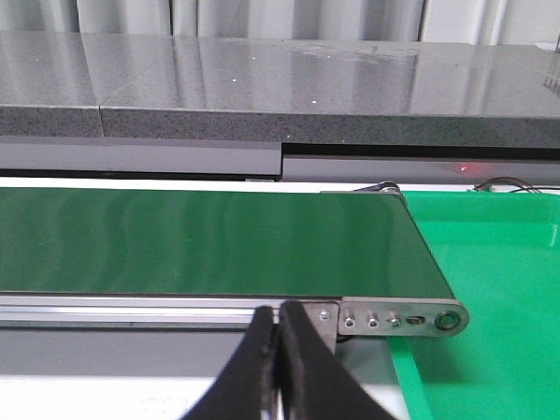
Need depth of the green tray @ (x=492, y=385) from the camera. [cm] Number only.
31.7

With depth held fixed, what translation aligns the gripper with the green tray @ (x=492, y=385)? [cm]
right 14.5, down 15.1

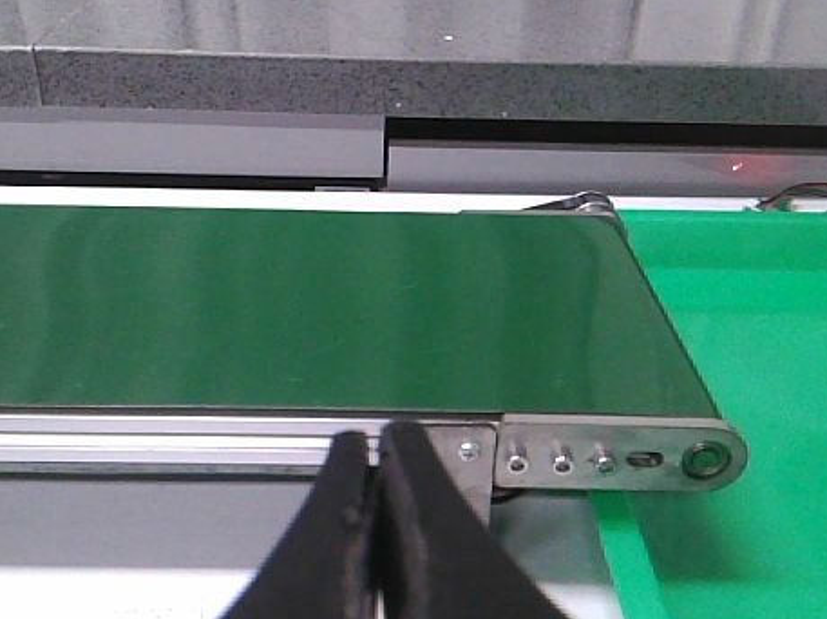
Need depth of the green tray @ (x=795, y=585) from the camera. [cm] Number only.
31.8

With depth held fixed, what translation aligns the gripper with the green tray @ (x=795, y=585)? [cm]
right 14.7, down 15.1

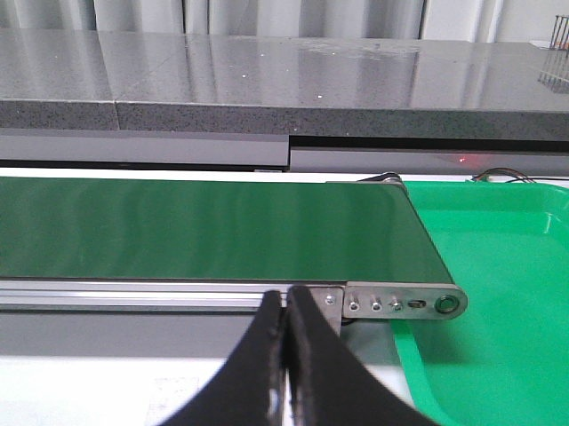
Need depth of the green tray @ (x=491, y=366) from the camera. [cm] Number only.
31.7

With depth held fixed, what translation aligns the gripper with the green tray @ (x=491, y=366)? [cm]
right 14.6, down 15.1

